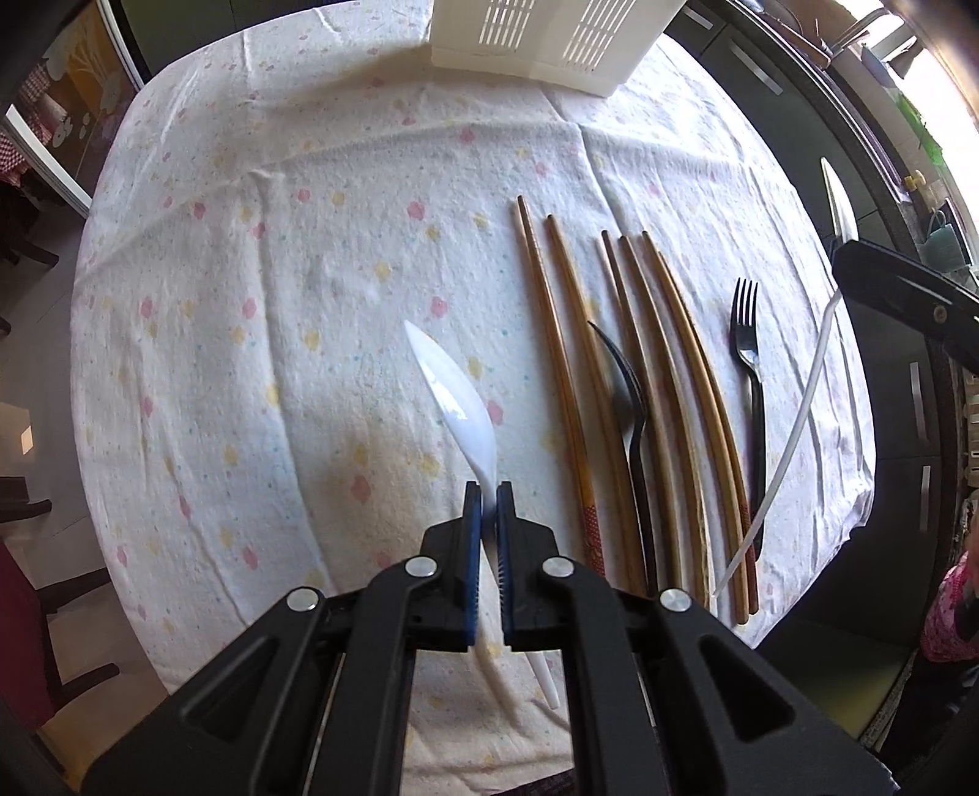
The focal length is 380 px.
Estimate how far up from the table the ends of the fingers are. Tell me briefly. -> The tool tip's height over the table is 0.7 in.
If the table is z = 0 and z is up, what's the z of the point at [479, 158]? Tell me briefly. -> Measured up from the table, the point at [479, 158] is at 0.0 in.
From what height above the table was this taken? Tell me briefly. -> The lens's height over the table is 5.8 in.
